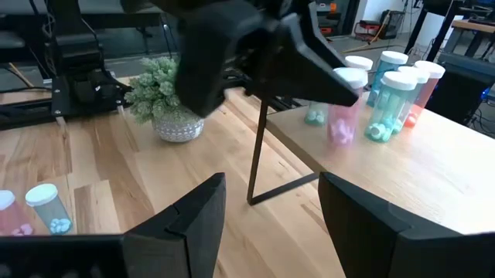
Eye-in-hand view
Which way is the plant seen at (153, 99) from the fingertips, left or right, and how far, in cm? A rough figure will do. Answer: left: 17 cm
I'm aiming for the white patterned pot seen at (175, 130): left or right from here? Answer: left
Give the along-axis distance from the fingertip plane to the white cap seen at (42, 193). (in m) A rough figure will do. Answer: about 0.13 m
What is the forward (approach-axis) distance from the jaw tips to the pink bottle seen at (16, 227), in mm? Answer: about 130 mm
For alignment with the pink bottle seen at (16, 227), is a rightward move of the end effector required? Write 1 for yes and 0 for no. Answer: 0
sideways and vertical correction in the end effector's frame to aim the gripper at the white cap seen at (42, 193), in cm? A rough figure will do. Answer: left: 24 cm, down: 9 cm
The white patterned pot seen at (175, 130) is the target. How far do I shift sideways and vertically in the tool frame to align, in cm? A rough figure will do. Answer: left: 14 cm, down: 8 cm
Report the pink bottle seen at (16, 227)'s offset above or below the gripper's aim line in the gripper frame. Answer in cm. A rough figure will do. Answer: down: 13 cm
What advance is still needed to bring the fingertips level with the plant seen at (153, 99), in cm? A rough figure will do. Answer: about 29 cm
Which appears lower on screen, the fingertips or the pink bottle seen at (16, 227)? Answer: the pink bottle seen at (16, 227)
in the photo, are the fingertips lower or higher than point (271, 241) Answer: higher
